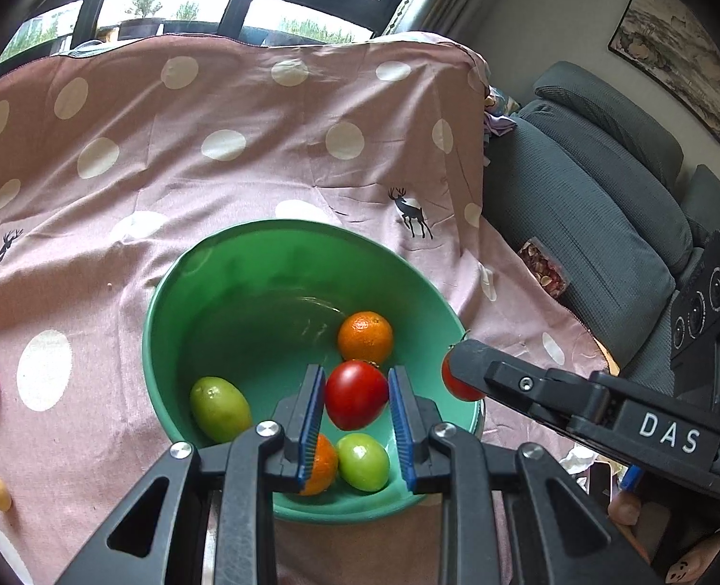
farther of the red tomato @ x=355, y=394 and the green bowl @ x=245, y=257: the green bowl
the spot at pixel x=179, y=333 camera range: 16 cm
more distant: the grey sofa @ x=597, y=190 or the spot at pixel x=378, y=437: the grey sofa @ x=597, y=190
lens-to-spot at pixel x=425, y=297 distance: 23 cm
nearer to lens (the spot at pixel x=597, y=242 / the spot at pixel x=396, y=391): the spot at pixel x=396, y=391
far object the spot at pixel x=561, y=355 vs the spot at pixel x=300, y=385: the spot at pixel x=561, y=355
